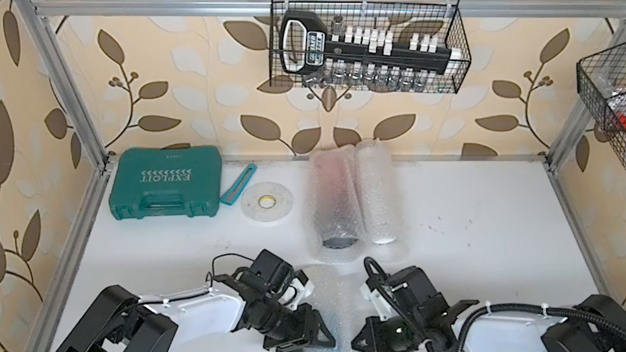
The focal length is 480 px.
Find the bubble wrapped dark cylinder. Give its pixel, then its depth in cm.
(339, 212), 99.5 cm
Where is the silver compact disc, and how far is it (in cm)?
(268, 200), 114.1 cm
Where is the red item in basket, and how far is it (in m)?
(622, 122), 0.829 m
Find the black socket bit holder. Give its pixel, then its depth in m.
(306, 44), 0.857 m
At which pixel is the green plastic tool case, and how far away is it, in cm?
(187, 181), 111.9 cm
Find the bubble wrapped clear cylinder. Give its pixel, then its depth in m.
(377, 196), 1.049 m
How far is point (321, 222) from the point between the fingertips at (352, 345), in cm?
25.4
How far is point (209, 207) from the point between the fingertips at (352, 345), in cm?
43.8
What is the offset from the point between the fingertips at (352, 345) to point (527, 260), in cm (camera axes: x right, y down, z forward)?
39.4, -15.0, 12.3
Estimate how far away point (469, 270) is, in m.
1.05
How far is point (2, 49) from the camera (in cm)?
89.7
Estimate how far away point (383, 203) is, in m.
1.04
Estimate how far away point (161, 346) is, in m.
0.48
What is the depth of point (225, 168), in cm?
120.9
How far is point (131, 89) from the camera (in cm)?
110.9
